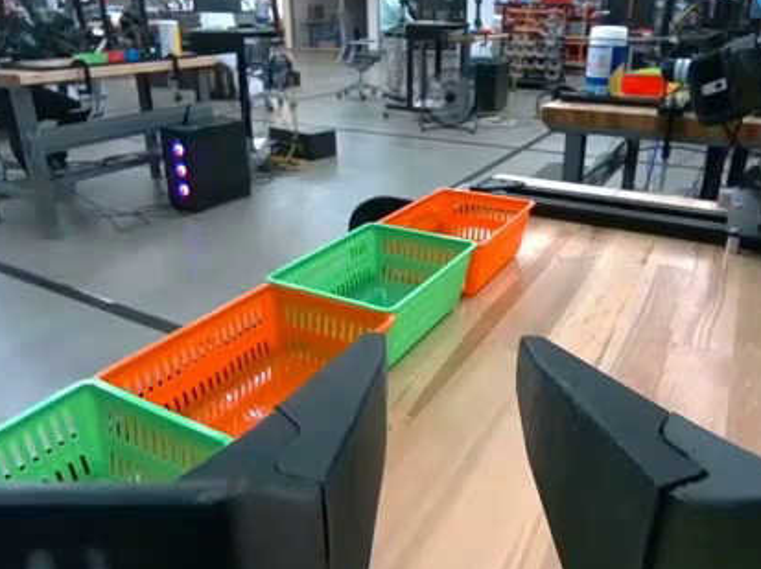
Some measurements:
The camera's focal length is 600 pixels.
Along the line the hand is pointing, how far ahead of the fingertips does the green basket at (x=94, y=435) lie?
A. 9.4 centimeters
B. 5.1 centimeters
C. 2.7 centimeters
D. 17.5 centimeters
D
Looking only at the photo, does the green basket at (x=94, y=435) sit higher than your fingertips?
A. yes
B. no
B
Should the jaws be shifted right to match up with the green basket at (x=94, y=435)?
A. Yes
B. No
B
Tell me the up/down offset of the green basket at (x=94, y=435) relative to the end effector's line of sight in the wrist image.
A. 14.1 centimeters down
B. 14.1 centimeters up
A
